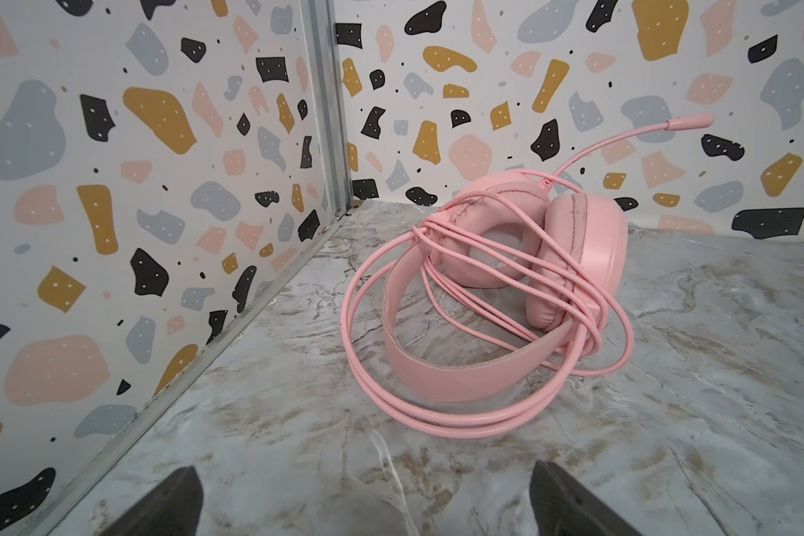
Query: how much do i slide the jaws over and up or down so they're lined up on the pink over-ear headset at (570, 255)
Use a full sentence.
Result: The in-plane displacement between the gripper axis and the pink over-ear headset at (570, 255) amounts to 13.4 cm to the right and 1.3 cm up.
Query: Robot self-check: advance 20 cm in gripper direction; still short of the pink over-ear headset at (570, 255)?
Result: No
